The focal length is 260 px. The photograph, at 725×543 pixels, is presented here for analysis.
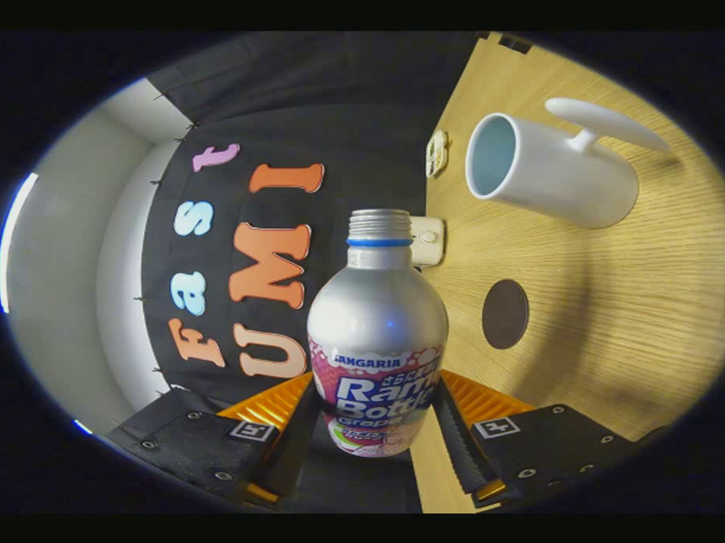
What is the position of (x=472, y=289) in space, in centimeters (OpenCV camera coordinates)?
(17.5, 3.2, 38.6)

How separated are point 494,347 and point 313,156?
0.87 meters

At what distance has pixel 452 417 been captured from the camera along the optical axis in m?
0.09

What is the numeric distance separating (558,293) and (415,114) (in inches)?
36.59

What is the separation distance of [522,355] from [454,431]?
19.5cm

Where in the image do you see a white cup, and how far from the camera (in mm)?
(551, 174), 108 mm

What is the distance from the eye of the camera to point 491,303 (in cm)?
31.1

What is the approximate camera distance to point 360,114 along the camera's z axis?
79.7cm

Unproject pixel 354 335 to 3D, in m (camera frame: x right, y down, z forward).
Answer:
(-0.003, 0.027, 0.093)

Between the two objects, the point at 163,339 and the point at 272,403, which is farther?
the point at 163,339

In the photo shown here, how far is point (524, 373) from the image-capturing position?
0.686 ft

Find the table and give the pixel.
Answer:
(605, 328)

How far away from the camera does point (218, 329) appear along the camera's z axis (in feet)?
2.91

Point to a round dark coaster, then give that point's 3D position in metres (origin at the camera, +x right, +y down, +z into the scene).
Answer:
[506,313], at (0.171, 0.055, 0.270)

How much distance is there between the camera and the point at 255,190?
33.46 inches

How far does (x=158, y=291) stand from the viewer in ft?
2.96

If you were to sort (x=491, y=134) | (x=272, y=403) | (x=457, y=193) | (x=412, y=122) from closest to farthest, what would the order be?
(x=272, y=403)
(x=491, y=134)
(x=457, y=193)
(x=412, y=122)

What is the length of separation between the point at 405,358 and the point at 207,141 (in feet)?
4.15

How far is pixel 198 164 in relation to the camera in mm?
861
